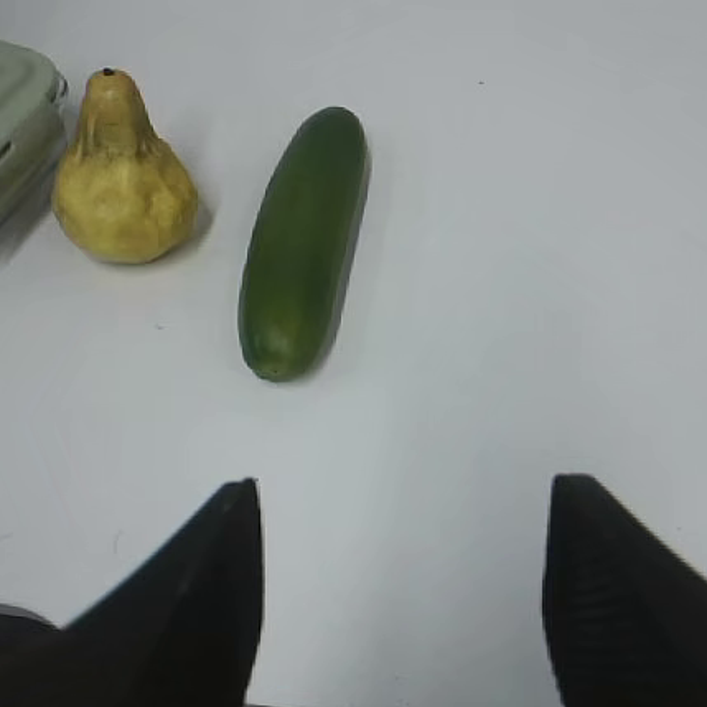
**Question:** Is the gripper lined up with the cucumber to within 30 mm? Format: JSON
**Answer:** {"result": false}

**Question:** By how much should the gripper move forward to bring its tips level with the cucumber, in millimeters? Format: JSON
**Answer:** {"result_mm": 282}

